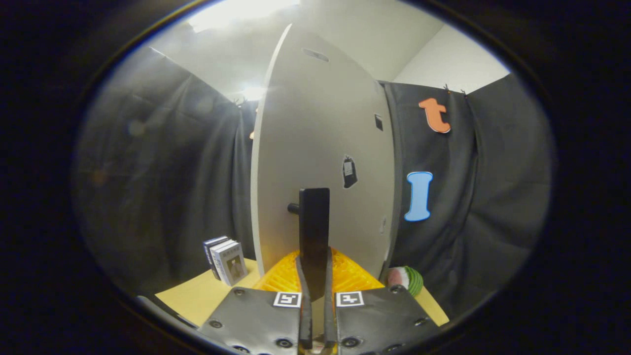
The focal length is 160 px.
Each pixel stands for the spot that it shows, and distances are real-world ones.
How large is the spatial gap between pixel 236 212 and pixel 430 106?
1.405m

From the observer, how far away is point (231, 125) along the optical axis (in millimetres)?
909

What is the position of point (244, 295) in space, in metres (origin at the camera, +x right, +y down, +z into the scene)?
(-0.040, 0.068, 0.058)

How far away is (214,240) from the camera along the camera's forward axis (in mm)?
549

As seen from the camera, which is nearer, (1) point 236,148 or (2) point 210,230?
(2) point 210,230

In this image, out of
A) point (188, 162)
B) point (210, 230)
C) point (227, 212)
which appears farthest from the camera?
point (227, 212)

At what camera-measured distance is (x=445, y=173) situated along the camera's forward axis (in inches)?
27.22

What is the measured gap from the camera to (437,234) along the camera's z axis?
72.9 cm

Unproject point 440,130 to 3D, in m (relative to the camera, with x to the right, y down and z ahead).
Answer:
(0.682, -0.346, 0.672)

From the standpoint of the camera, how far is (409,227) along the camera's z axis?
0.801m

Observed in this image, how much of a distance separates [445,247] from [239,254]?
3.868 feet

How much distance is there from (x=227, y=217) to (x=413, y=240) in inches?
45.22

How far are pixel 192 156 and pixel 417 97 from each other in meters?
1.327

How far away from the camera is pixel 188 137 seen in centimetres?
58.7

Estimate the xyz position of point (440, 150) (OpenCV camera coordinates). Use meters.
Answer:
(0.668, -0.214, 0.691)

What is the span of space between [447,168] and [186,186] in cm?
138.8

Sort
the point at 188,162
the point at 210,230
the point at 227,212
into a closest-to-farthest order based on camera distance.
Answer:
the point at 188,162, the point at 210,230, the point at 227,212

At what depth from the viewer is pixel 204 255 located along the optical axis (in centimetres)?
65.8

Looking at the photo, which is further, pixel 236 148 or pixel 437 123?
pixel 236 148

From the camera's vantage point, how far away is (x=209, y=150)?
2.481ft

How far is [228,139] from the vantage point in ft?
2.945

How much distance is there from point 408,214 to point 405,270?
1.253 ft

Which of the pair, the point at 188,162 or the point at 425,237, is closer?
the point at 188,162
